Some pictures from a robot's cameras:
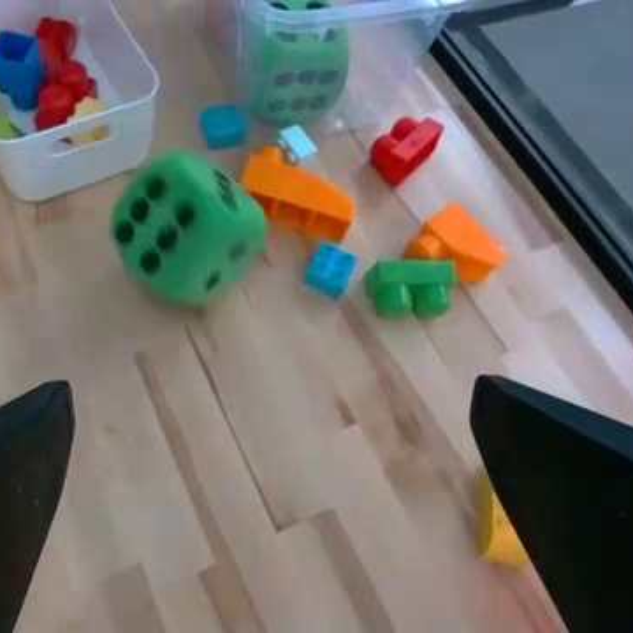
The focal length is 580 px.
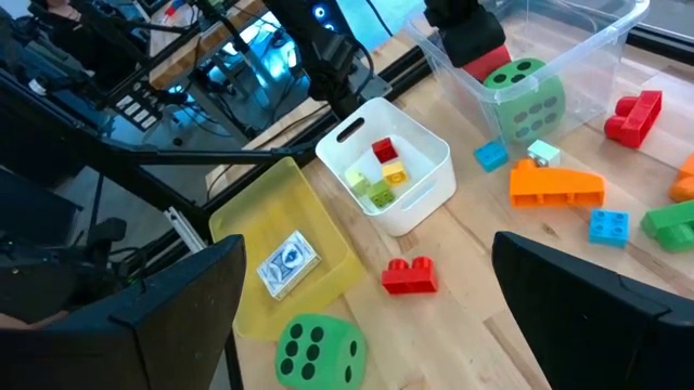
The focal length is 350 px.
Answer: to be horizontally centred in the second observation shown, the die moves left.
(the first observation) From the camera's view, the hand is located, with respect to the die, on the right.
